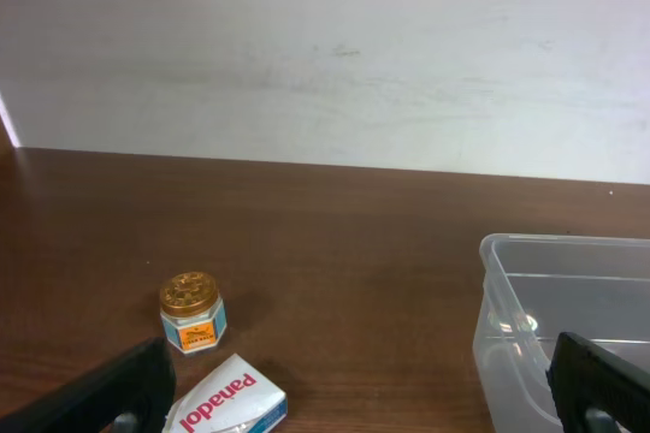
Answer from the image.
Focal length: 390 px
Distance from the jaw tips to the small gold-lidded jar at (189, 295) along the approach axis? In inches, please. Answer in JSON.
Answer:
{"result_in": 6.0}
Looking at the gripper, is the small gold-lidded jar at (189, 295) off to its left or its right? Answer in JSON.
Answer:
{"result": "left"}
